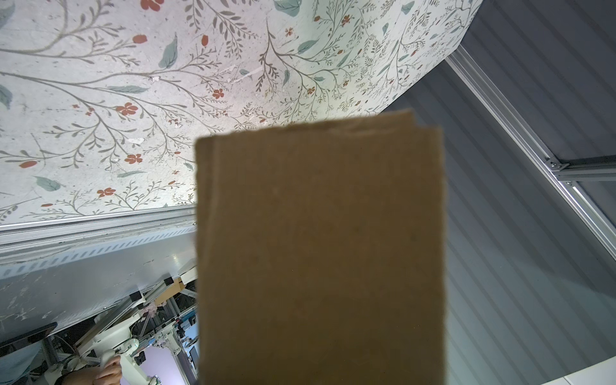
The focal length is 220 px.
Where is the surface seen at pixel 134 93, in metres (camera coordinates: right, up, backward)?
(-0.156, 0.083, -0.193)

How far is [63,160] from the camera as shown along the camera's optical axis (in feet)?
0.669

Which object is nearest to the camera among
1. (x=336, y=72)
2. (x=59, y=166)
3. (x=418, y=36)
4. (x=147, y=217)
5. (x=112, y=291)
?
(x=59, y=166)

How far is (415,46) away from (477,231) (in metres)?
0.573

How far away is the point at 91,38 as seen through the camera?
146 mm

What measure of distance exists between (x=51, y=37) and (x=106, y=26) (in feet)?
0.099

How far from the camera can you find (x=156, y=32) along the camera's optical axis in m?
0.166

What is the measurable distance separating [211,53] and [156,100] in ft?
0.226

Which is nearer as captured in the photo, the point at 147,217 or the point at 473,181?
the point at 147,217

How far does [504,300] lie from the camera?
2.246 feet

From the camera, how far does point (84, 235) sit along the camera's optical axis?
0.318 meters

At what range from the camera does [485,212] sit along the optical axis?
2.276 ft

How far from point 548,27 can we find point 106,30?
711 millimetres

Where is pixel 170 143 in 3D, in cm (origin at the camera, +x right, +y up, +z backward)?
(-17.2, 5.8, -26.9)

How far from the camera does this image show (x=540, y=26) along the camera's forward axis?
0.444 metres

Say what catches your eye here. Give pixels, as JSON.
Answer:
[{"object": "paper box", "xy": [320, 249]}]

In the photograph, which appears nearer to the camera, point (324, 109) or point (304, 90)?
point (304, 90)

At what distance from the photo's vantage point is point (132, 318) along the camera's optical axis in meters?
0.896
